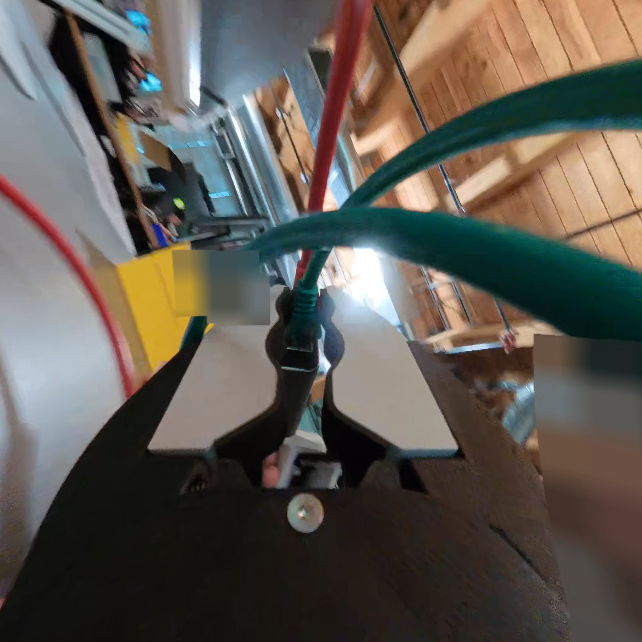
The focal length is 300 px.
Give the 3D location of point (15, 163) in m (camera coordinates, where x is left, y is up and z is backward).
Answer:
(0.203, 0.105, -0.187)

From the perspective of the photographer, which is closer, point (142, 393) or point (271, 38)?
point (142, 393)

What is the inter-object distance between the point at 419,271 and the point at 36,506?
153.09 inches

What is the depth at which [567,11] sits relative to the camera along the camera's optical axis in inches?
72.48

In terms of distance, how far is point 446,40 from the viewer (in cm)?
237.4

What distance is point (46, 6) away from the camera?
5.285ft

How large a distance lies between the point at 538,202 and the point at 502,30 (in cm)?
127.8

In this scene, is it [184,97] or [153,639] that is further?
[184,97]

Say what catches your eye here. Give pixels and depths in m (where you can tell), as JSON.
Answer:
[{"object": "green ethernet plug", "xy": [303, 310], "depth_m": 0.121}, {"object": "red cord", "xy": [335, 105]}, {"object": "green cord", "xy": [494, 256]}]

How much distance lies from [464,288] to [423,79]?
205.3 centimetres

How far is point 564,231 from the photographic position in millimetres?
2283

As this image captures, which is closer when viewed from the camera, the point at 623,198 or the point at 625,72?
the point at 625,72

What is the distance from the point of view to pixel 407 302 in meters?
3.075

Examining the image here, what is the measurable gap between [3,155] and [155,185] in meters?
4.695

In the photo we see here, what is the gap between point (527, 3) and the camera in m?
1.985

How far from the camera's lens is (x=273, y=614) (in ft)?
0.136

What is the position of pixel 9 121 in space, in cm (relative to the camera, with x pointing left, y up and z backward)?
(22.4, 14.4, -20.1)

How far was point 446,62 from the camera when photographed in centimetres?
258.8
